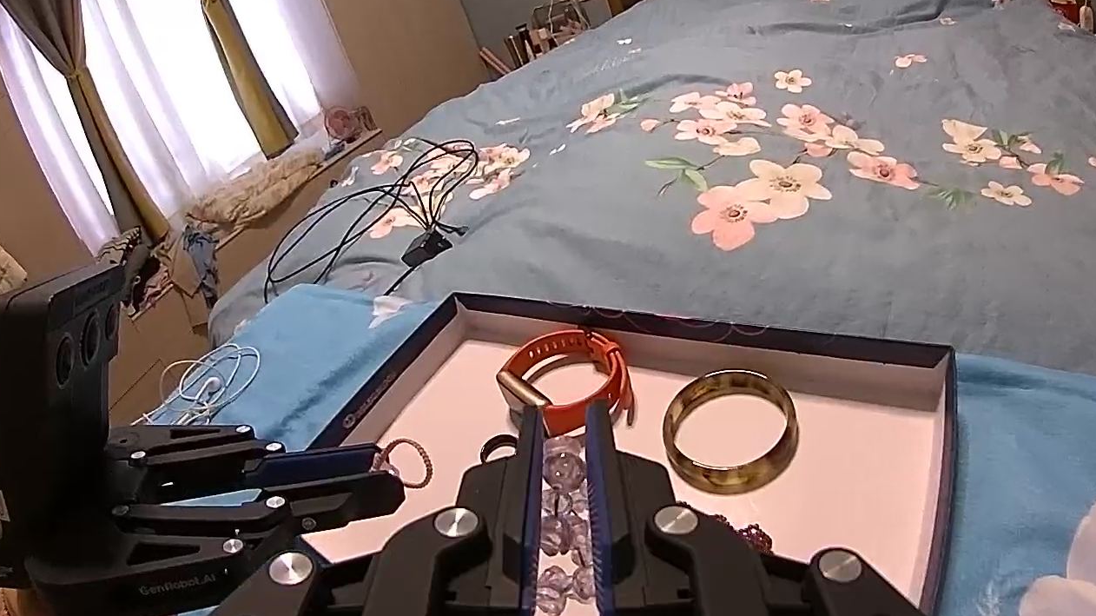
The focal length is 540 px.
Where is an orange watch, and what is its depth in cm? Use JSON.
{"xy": [564, 419], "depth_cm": 24.5}
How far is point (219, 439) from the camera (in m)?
0.189
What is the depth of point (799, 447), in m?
0.211
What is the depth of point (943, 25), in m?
0.860
